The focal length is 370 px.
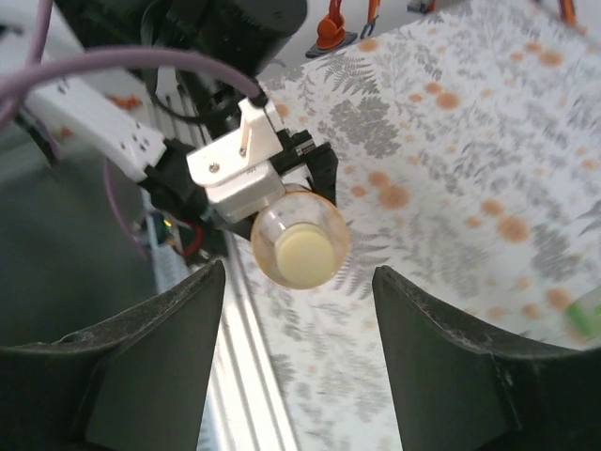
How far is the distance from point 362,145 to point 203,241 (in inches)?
12.19

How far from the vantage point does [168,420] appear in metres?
0.090

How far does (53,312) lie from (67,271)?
7.0cm

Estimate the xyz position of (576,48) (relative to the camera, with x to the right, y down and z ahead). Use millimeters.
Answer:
(492, -316, 659)

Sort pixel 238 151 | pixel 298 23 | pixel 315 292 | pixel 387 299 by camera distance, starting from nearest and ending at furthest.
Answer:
1. pixel 387 299
2. pixel 238 151
3. pixel 298 23
4. pixel 315 292

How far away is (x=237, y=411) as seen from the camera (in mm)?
468

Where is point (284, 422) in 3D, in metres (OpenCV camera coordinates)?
(-0.023, 0.245, 0.453)

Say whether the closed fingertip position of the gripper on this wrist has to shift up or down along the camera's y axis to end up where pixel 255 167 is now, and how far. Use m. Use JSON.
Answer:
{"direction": "up", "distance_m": 0.051}

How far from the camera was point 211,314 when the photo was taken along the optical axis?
13.0 cm

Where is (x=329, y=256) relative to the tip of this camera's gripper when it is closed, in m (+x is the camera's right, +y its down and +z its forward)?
(0.015, -0.002, 0.041)

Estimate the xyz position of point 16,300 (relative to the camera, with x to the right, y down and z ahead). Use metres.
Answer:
(-0.470, 0.125, 0.602)

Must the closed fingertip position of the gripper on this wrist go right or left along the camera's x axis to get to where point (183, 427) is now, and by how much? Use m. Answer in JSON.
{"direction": "left", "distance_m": 0.031}

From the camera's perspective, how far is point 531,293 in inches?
18.70

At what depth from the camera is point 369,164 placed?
61.3cm

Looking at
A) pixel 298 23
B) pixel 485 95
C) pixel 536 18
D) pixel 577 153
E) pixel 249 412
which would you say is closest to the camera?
pixel 298 23

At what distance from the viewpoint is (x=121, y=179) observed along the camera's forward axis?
0.690 m

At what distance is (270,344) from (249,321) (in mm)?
46

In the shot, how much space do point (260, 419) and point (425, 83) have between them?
2.022 feet

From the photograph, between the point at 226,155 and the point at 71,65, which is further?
the point at 226,155

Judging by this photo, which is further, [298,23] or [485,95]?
[485,95]

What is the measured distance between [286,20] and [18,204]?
0.725 m

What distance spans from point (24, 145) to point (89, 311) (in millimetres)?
459

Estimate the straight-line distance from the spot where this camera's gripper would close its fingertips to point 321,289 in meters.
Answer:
0.384

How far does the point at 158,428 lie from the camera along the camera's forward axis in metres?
0.083

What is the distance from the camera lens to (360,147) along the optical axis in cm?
63.2

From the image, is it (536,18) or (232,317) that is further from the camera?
(536,18)

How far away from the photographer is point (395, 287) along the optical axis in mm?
117
